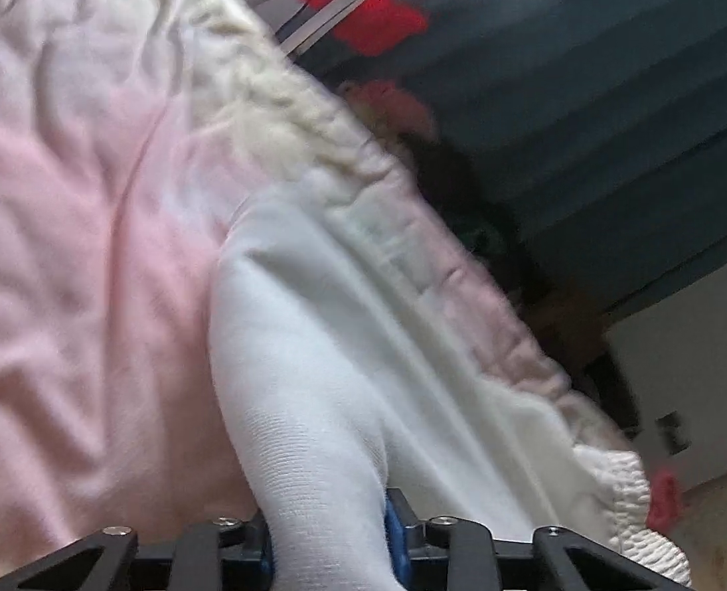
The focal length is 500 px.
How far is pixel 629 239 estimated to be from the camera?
5.793ft

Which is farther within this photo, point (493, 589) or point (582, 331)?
point (582, 331)

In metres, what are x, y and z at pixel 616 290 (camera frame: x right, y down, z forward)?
(1.068, -0.056, 1.902)

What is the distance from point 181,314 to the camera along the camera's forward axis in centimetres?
22.2

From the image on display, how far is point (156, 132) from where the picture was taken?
1.026ft

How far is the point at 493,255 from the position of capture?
54.81 inches

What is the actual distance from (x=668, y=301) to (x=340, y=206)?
1.954 m

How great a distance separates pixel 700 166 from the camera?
5.085 feet

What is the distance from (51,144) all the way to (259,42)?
0.380 meters

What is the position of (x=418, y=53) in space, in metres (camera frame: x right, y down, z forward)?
(0.181, -0.782, 1.445)

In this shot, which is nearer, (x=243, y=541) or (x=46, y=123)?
(x=243, y=541)

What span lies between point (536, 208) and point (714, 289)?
0.924 m

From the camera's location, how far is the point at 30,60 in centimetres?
21.4

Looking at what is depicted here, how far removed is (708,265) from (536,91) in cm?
110.3

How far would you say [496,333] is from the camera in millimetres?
684

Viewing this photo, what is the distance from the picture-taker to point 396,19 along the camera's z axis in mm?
1102

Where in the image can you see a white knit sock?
(304, 382)

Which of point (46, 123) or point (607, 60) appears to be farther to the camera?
point (607, 60)
